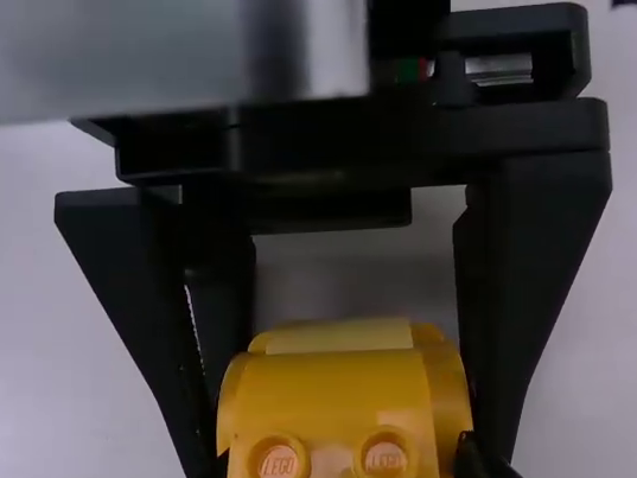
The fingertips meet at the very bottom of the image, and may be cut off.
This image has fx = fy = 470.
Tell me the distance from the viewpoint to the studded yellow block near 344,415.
I'd say 7.6 cm.
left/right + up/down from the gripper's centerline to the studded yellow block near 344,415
The move is 0.3 cm to the left and 2.1 cm up.
